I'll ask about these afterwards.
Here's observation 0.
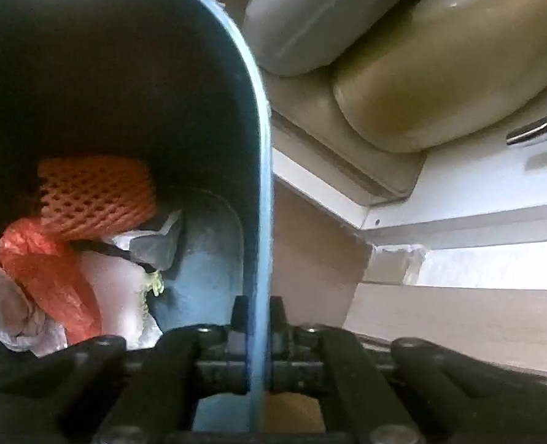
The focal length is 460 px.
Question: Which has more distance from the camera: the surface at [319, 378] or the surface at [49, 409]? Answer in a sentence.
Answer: Seen from the camera, of the surface at [49, 409] and the surface at [319, 378] the further one is the surface at [319, 378].

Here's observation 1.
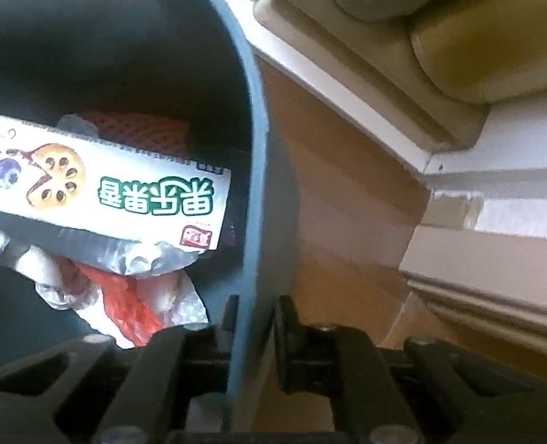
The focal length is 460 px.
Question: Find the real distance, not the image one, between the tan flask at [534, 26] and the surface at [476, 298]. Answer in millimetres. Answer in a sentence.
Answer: Measured point to point, the tan flask at [534, 26] and the surface at [476, 298] are 238 mm apart.

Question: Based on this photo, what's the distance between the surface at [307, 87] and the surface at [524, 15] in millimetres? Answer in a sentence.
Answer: The estimated distance from the surface at [524, 15] to the surface at [307, 87] is 226 mm.

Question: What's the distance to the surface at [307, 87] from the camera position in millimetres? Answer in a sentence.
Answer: Measured from the camera, the surface at [307, 87] is 434 mm away.

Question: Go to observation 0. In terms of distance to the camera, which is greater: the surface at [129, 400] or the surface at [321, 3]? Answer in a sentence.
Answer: Of the surface at [129, 400] and the surface at [321, 3], the one with the larger depth is the surface at [321, 3].

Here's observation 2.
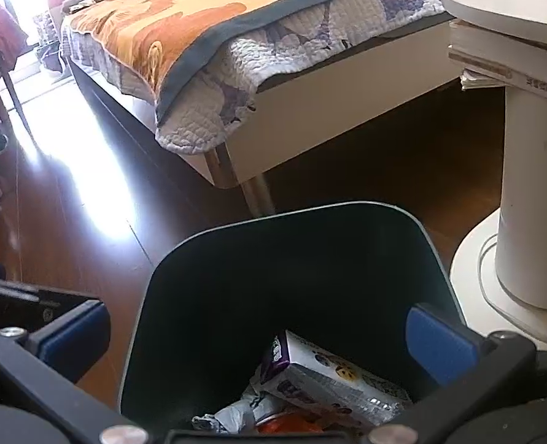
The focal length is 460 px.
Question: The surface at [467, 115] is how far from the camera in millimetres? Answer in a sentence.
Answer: In camera coordinates, the surface at [467, 115] has a depth of 1031 mm.

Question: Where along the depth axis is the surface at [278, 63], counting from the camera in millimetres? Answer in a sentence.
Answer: The estimated depth of the surface at [278, 63] from the camera is 599 mm.

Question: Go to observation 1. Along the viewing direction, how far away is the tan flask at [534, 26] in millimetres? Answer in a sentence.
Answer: The estimated depth of the tan flask at [534, 26] from the camera is 262 mm.

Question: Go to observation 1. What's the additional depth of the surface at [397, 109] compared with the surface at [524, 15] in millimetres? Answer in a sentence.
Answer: Relative to the camera, the surface at [397, 109] is deeper than the surface at [524, 15] by 169 mm.

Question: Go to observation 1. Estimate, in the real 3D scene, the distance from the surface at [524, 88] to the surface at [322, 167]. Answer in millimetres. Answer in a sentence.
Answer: Going straight from the surface at [524, 88] to the surface at [322, 167] covers 210 mm.

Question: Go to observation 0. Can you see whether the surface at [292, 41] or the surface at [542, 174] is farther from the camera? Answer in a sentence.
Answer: Measured from the camera, the farther of the surface at [292, 41] and the surface at [542, 174] is the surface at [292, 41].

